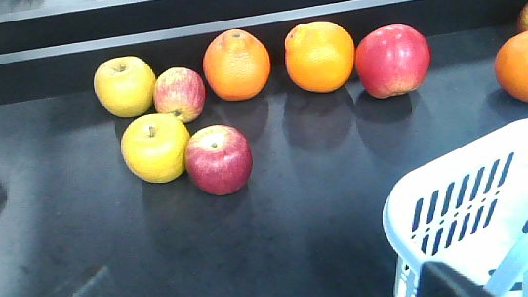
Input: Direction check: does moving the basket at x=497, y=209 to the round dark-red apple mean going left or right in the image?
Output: left
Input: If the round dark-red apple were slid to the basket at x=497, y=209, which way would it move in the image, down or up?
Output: down
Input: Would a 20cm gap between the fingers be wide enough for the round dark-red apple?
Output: Yes.
